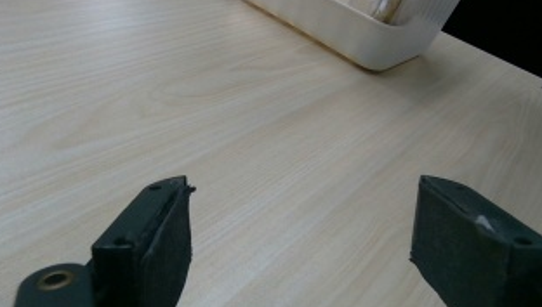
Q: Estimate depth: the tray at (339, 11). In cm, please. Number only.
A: 36.4
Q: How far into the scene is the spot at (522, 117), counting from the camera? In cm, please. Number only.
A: 37.6
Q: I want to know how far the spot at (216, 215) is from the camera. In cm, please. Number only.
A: 20.3
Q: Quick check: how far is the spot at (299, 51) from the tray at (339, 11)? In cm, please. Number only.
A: 5.3
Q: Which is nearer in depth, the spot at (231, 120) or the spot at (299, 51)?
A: spot at (231, 120)
